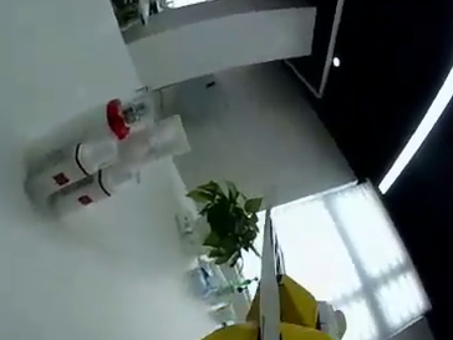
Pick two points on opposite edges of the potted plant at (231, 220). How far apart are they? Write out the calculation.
Actual size ≈ 31.2 cm
Edge pixels: (221, 187), (242, 253)
Size in pixels = √((242 - 221)² + (253 - 187)²) = 69 px
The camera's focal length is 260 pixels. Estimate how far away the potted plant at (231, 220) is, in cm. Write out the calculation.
Depth = focal length · actual size / size in pixels = 260 · 31.2 / 69 = 117.6 cm
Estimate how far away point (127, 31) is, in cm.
202.3
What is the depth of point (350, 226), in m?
2.70
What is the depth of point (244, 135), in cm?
304.7
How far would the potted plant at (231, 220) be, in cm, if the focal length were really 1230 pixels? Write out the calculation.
Depth = focal length · actual size / size in pixels = 1230 · 31.2 / 69 = 556.2 cm
